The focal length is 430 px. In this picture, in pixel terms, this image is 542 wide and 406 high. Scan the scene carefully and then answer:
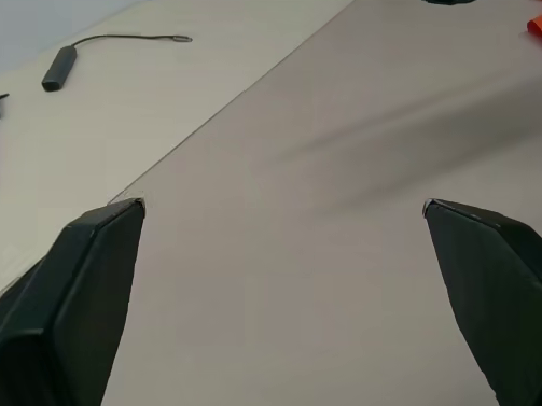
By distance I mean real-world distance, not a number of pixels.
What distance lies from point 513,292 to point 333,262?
0.221 metres

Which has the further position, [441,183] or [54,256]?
[441,183]

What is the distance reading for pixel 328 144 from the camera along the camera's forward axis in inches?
15.65

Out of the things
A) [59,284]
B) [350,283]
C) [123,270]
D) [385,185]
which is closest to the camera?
[59,284]

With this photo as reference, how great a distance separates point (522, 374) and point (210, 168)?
0.332m

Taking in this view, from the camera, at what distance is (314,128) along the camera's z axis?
420 millimetres

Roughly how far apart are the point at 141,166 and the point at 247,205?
0.123 meters

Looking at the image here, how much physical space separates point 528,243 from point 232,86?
45.9 centimetres

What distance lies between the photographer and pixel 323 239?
1.015 ft

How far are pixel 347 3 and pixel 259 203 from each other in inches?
19.28

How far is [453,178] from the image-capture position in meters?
0.352

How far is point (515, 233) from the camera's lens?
0.079 m

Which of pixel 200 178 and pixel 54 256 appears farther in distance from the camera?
pixel 200 178

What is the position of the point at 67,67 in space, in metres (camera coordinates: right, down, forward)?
(-0.288, -0.192, 0.571)

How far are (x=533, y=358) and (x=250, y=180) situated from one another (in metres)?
0.306

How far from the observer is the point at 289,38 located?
1.954 ft

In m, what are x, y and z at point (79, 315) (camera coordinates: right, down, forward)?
(-0.030, 0.017, 0.064)

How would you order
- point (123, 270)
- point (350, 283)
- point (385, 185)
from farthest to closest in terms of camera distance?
1. point (385, 185)
2. point (350, 283)
3. point (123, 270)

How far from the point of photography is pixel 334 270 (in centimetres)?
28.9

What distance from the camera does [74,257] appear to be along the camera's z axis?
6.7 cm

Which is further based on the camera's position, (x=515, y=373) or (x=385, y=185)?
(x=385, y=185)

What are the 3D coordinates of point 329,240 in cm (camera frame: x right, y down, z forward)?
(4.1, 2.7, 30.8)

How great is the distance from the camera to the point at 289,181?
36.1 cm
